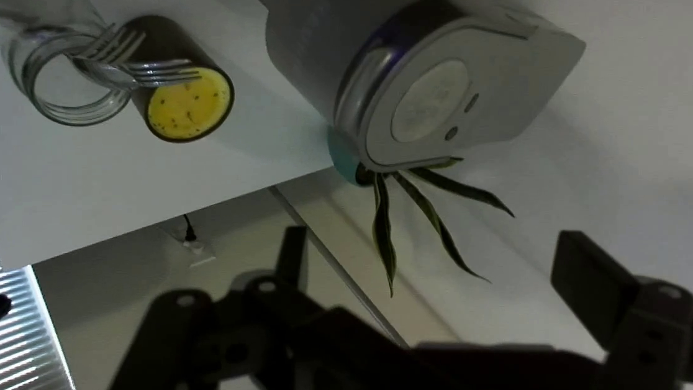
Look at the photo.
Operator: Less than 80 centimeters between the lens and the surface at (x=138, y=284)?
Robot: No
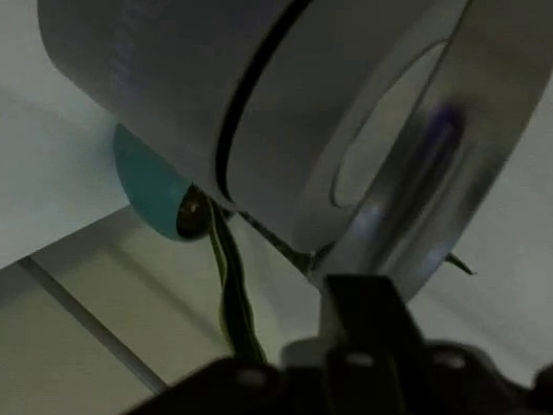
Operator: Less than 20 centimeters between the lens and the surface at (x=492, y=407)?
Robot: Yes
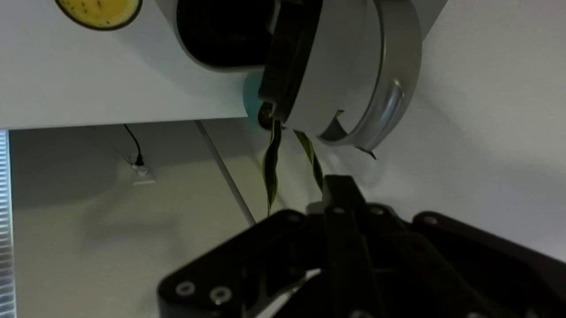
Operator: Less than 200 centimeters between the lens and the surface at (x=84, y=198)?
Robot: Yes
